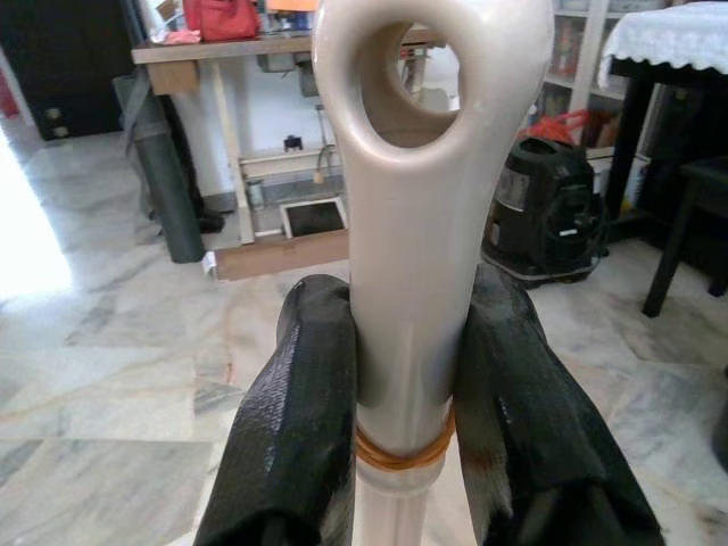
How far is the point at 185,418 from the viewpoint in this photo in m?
1.081

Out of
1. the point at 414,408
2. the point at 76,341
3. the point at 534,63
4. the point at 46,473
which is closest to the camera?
the point at 534,63

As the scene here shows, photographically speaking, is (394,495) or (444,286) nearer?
(444,286)

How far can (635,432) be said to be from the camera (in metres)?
0.990

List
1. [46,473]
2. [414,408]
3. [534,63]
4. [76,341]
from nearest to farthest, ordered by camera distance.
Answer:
[534,63] < [414,408] < [46,473] < [76,341]

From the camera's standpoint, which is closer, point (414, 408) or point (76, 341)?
point (414, 408)

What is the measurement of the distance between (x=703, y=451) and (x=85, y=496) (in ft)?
4.120

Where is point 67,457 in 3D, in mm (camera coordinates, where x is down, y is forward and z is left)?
(403, 1002, 655)

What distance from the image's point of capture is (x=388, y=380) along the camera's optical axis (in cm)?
8.4

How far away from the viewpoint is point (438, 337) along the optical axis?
0.077 metres

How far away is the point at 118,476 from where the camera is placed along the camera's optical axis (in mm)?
963

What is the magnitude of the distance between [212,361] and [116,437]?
0.280 m

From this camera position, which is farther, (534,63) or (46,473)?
(46,473)

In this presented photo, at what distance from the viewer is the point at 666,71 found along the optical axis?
3.837 feet

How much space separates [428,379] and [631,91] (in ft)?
4.993

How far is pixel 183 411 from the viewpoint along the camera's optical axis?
1.097 meters

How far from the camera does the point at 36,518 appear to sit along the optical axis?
2.949ft

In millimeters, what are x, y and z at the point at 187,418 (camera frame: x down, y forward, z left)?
(341, 1081, 426)

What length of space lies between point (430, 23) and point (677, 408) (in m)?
1.237

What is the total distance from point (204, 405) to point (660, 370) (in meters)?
1.111

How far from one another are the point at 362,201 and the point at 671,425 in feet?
3.904

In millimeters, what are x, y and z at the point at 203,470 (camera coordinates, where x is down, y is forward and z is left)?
(415, 968, 349)

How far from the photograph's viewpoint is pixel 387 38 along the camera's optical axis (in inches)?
2.55
